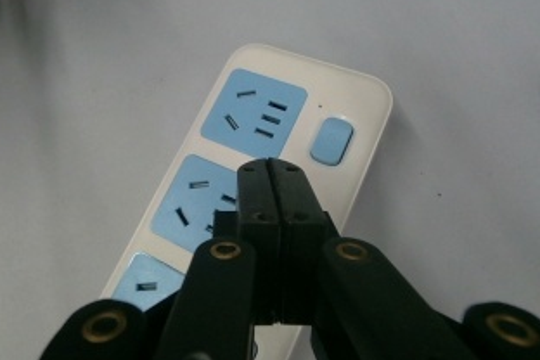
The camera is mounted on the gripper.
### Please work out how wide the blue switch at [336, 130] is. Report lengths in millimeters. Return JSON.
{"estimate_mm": 12}

